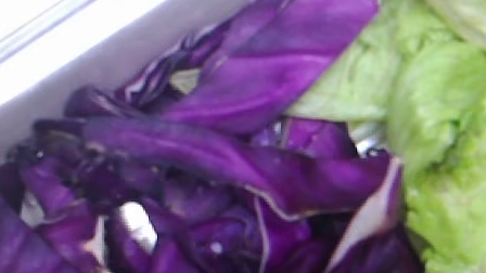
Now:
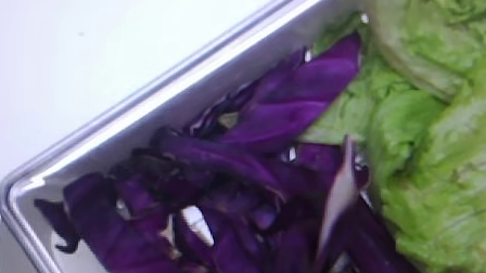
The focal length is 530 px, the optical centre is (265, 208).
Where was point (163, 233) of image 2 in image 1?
[88, 246]
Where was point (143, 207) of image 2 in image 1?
[61, 206]
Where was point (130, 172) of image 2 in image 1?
[40, 156]
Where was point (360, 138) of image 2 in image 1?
[377, 112]
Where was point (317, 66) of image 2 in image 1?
[317, 2]
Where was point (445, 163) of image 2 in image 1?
out of view
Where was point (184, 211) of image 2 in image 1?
[123, 211]
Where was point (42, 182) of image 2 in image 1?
out of view
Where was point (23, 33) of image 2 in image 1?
out of view
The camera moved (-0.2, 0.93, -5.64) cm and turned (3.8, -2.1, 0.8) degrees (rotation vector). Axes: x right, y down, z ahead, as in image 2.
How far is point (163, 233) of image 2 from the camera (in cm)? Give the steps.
Match in image 1: (88, 246)
Lens distortion: small
Without the rotation = (88, 246) rotated by (-3.8, 2.1, -0.8) degrees = (109, 283)
Disparity in x = 109 − 163 = -54 px
Pixels from centre = 109 − 265 = -156 px
Depth = (focal length × move right − pixels from centre × move ahead) ÷ disparity = (530 × (-0.2) − (-156) × (-5.64)) ÷ (-54) = (-106 − 879.84) ÷ (-54) = -985.84 ÷ (-54) = 18.3 cm
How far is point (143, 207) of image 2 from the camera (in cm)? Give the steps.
Match in image 1: (61, 206)
Lens distortion: small
Without the rotation = (61, 206) rotated by (-3.8, 2.1, -0.8) degrees = (83, 244)
Disparity in x = 83 − 143 = -60 px
Pixels from centre = 83 − 265 = -182 px
Depth = (focal length × move right − pixels from centre × move ahead) ÷ disparity = (530 × (-0.2) − (-182) × (-5.64)) ÷ (-60) = (-106 − 1026.48) ÷ (-60) = -1132.48 ÷ (-60) = 18.9 cm
